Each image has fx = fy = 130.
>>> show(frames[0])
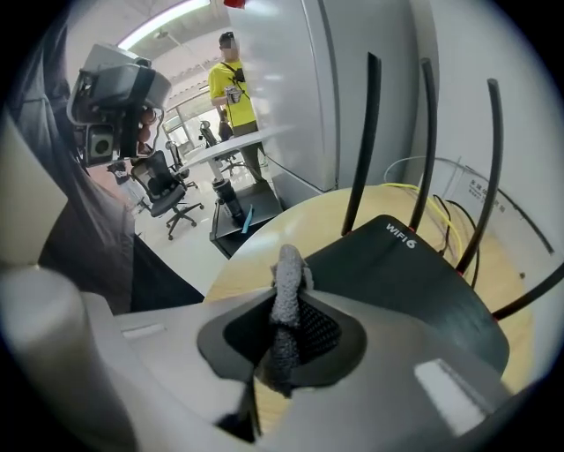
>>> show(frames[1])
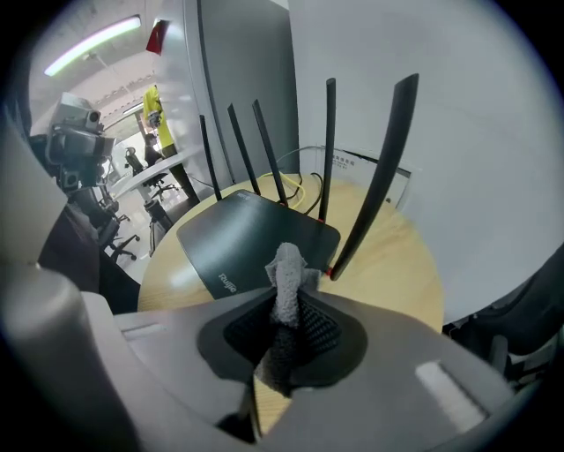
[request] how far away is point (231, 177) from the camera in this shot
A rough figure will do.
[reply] ~47 centimeters.
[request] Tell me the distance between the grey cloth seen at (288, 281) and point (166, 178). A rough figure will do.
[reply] ~355 centimeters.
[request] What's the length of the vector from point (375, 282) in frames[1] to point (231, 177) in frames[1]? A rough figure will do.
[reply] ~52 centimeters.
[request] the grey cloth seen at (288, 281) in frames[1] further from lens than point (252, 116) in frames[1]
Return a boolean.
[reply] False
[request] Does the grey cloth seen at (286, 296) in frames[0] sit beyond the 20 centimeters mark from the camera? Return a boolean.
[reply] False
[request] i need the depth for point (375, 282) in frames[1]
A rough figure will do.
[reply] ~16 centimeters.
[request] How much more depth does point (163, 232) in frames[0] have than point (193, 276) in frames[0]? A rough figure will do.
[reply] ~57 centimeters.
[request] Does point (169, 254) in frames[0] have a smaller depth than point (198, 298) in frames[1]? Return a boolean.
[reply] False
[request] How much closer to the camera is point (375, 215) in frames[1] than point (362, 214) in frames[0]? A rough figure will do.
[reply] 13 centimeters.
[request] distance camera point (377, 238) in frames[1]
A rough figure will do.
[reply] ~22 centimeters.
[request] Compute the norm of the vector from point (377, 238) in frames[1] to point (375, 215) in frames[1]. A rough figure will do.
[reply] ~18 centimeters.
